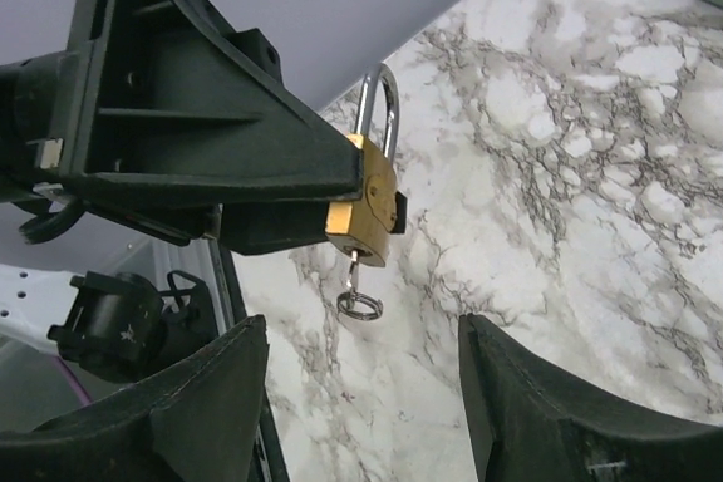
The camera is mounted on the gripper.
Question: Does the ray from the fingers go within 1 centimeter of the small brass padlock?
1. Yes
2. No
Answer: 2

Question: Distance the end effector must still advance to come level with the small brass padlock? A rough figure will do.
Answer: 2 centimeters

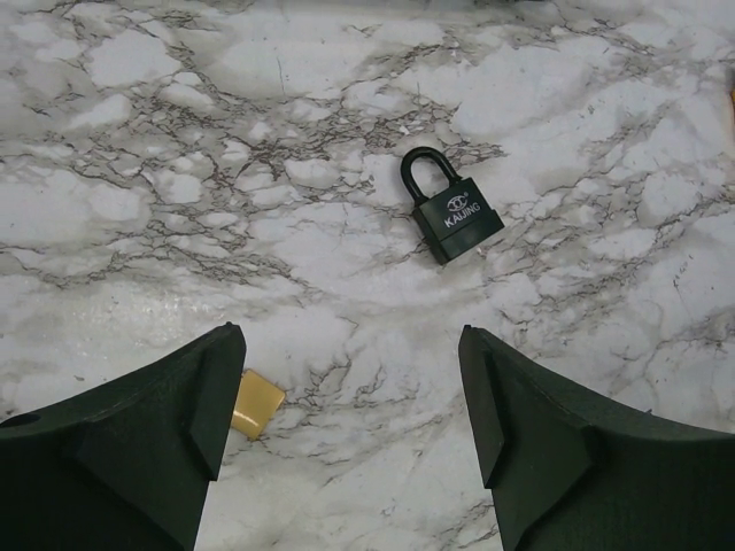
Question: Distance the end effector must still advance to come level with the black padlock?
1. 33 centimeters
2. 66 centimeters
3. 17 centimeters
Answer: 3

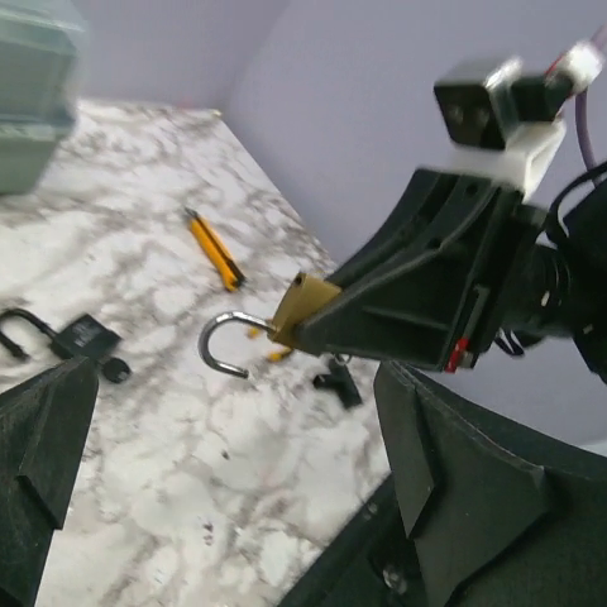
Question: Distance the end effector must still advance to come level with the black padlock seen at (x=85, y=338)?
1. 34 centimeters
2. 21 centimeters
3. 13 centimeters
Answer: 2

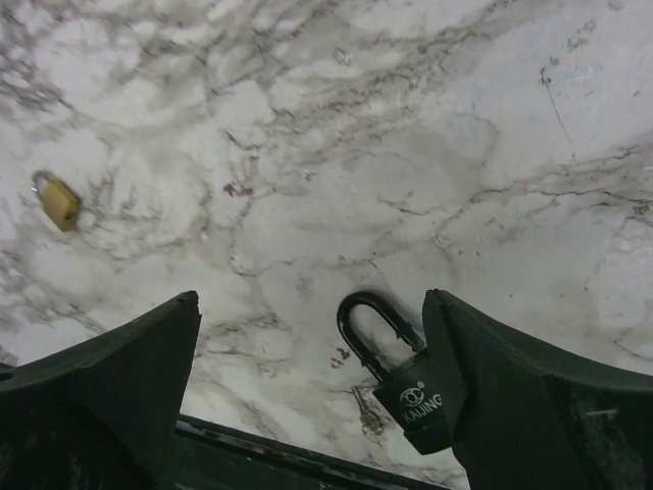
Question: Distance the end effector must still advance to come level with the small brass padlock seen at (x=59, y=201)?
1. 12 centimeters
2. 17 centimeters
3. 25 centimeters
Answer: 2

